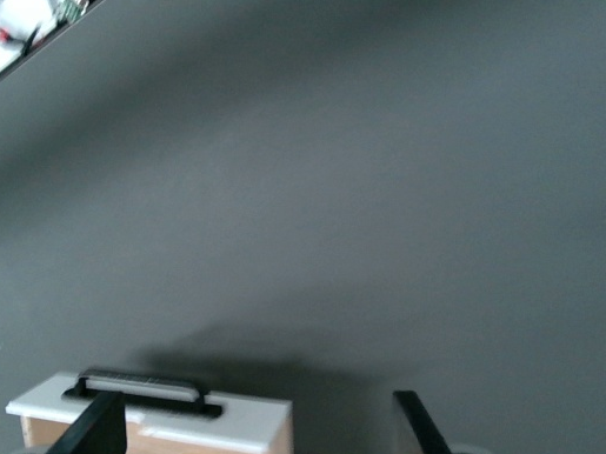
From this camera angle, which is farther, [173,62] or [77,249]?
[77,249]

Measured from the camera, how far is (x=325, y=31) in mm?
494

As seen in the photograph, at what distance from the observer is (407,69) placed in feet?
1.589

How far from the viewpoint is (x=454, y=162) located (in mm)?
493

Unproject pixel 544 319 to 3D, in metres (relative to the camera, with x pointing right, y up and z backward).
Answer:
(0.264, -0.102, -0.506)

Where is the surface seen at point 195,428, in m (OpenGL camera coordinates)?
(-0.113, -0.213, -0.464)

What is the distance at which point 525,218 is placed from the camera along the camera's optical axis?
0.489 meters

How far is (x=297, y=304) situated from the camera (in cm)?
56.8

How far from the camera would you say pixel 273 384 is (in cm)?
60.0

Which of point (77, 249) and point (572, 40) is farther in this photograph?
point (77, 249)

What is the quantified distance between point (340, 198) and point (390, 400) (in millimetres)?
262

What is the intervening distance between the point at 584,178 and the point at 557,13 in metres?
0.159

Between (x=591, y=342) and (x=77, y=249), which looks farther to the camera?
(x=77, y=249)

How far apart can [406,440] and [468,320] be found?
1.407ft

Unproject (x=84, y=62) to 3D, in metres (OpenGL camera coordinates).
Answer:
(-0.275, 0.206, -0.564)

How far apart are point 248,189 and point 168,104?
5.62 inches

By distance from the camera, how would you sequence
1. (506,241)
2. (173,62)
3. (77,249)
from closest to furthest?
(506,241) → (173,62) → (77,249)

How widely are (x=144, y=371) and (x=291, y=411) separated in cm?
22.3

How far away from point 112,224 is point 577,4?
0.573 meters

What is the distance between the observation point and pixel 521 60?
1.510 feet

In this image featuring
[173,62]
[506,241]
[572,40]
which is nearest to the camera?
[572,40]

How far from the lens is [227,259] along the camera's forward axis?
0.576 m

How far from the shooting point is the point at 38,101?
590mm
